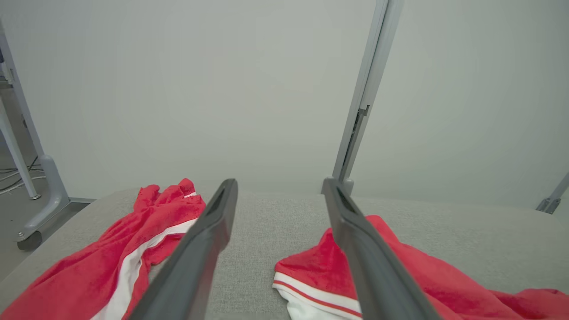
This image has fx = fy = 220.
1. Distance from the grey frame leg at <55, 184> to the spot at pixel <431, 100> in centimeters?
approximately 126.8 cm
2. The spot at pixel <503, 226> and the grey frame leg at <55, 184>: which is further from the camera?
the grey frame leg at <55, 184>
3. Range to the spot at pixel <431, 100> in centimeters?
approximately 65.9 cm
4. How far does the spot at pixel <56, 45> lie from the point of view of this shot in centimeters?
approximately 52.3 cm
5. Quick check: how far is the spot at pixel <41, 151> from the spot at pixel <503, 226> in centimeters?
approximately 124.2 cm
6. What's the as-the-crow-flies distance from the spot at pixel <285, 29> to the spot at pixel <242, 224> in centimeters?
approximately 50.0 cm
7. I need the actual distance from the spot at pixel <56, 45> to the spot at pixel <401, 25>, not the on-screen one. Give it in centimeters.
approximately 90.0 cm
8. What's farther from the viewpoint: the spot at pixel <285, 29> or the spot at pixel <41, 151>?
the spot at pixel <41, 151>
